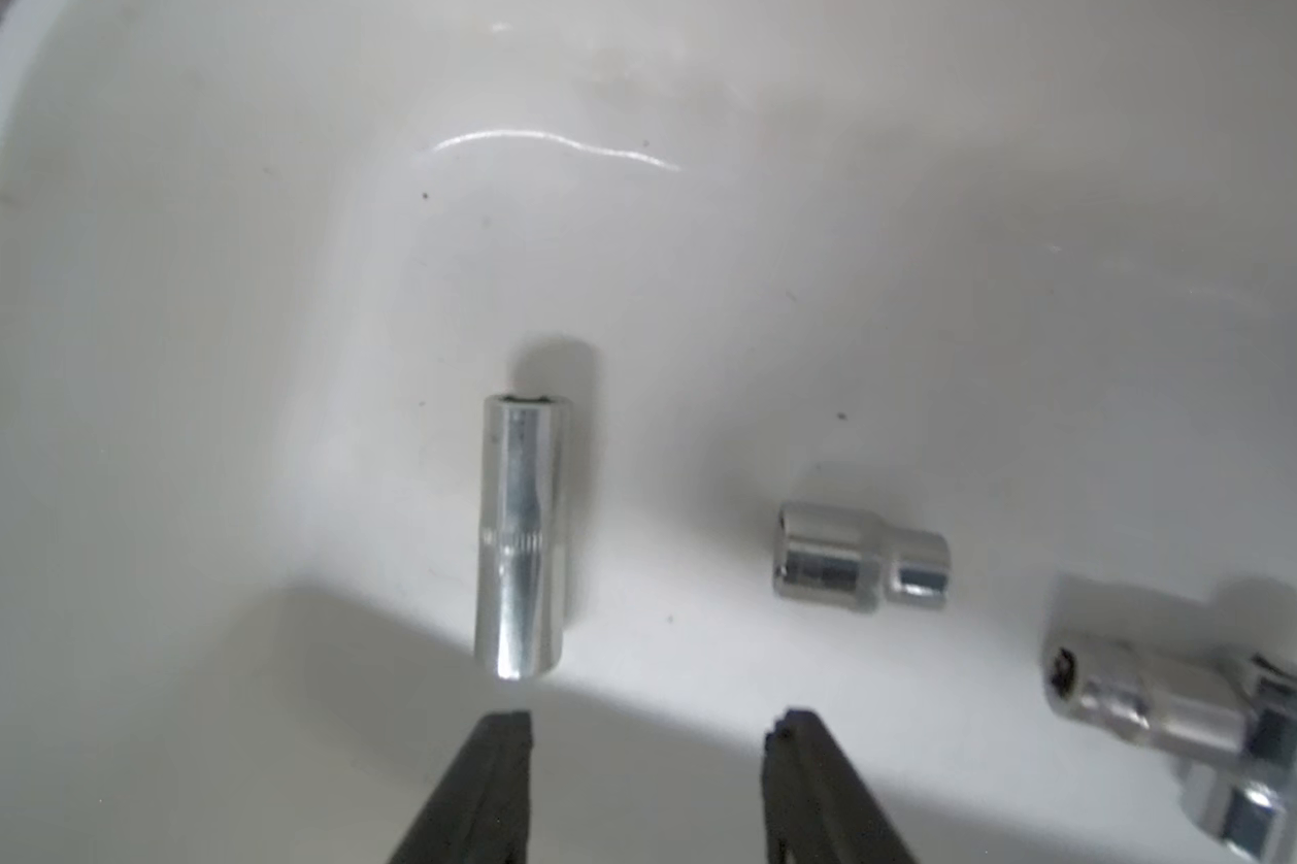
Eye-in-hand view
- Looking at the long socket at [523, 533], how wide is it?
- Approx. 1.7 cm
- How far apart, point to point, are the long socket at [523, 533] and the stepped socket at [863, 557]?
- Approx. 6.3 cm
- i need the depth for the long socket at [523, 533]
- Approx. 13.6 cm
